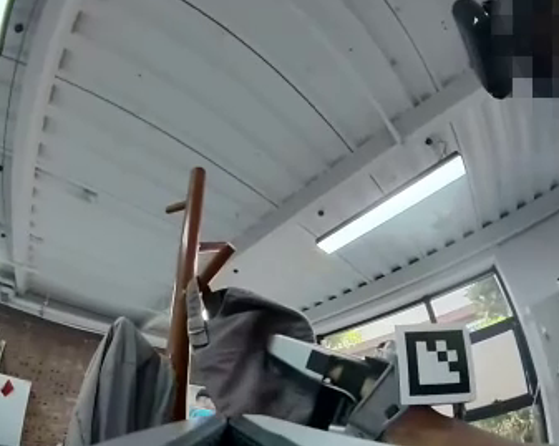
### Give me the range from the camera to the point at (x=105, y=402).
a. 0.11 m
b. 0.15 m
c. 0.22 m
b. 0.15 m

### camera to the point at (x=264, y=118) distance pls
a. 1.66 m
b. 7.42 m
c. 3.51 m
d. 15.70 m
a. 1.66 m

### i need the depth for the cap at (x=246, y=358)
a. 0.13 m
b. 0.23 m
b. 0.23 m

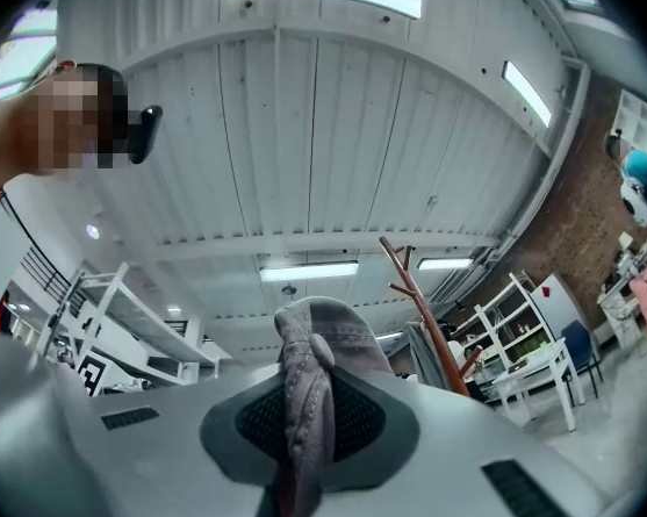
### Give me the range from the camera to the point at (x=216, y=335).
a. 5.94 m
b. 2.10 m
c. 3.53 m
d. 9.99 m
c. 3.53 m

### camera to the rack pole at (x=429, y=320) distance pls
a. 0.34 m
b. 0.24 m
c. 0.48 m
c. 0.48 m

### i need the depth for the point at (x=220, y=329)
a. 5.49 m
b. 8.85 m
c. 3.41 m
c. 3.41 m

